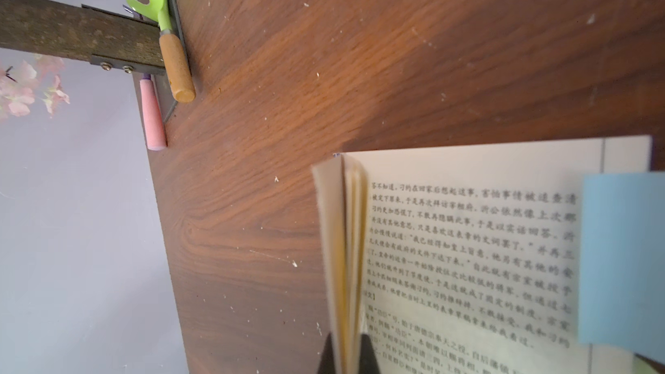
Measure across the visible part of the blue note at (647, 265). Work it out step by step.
Actual size: about 5.2 cm
Edge pixels: (647, 173), (647, 356)
Size in the image = 356 - 173 = 183 px
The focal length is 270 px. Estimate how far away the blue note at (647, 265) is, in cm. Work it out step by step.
Distance from the camera = focal length * actual size / size in the image = 270 * 5.2 / 183 = 7.7 cm
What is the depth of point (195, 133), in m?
0.345
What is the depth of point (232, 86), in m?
0.259
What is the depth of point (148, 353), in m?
0.538
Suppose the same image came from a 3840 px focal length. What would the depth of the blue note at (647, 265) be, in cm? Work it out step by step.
Distance from the camera = focal length * actual size / size in the image = 3840 * 5.2 / 183 = 109.1 cm
